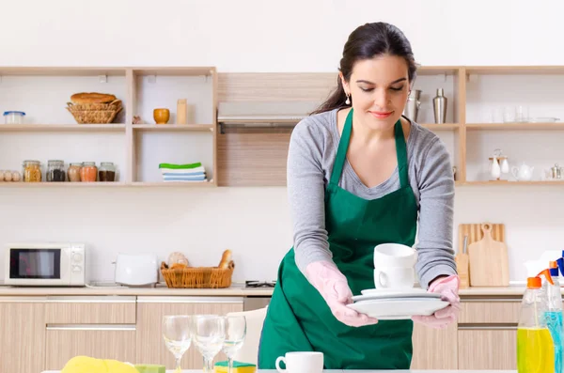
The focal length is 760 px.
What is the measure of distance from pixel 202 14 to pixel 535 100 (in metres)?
2.15

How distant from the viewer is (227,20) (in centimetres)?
477

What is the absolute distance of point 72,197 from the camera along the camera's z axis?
4.71 metres

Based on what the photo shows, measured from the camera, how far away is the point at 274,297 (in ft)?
7.00

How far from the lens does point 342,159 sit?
1.96m

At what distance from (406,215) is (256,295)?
224 cm

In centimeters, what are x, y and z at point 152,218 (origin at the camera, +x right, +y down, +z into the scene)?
(-80, 20, 469)

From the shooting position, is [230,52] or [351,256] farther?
[230,52]

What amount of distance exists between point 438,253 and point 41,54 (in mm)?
3621

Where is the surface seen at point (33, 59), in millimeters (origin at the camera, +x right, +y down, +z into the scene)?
(-1565, -799, 4754)

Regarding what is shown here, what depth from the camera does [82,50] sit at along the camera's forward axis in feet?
15.6

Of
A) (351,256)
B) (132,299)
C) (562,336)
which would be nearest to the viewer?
(562,336)

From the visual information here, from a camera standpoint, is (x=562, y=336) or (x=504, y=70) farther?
(x=504, y=70)

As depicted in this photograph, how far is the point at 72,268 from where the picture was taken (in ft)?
14.3

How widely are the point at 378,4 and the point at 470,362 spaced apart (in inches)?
88.8

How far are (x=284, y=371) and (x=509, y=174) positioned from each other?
3.35m

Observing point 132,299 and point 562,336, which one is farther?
point 132,299

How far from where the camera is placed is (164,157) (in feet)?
15.4

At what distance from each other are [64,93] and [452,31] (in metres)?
2.48

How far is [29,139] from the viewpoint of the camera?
4711 millimetres

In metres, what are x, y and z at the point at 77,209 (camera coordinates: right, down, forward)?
(-1.27, 0.15, 4.70)

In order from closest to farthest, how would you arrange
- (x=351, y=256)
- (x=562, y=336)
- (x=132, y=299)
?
(x=562, y=336) → (x=351, y=256) → (x=132, y=299)

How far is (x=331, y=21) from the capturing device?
15.7 ft
